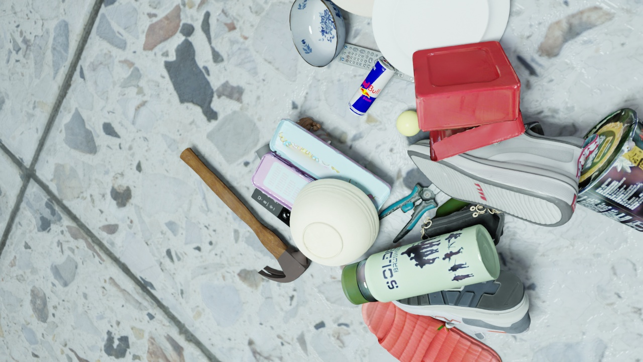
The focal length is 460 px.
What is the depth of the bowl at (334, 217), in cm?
74.2
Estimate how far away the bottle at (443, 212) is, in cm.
72.7
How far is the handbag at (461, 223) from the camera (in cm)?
69.3
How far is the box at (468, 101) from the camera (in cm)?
61.7
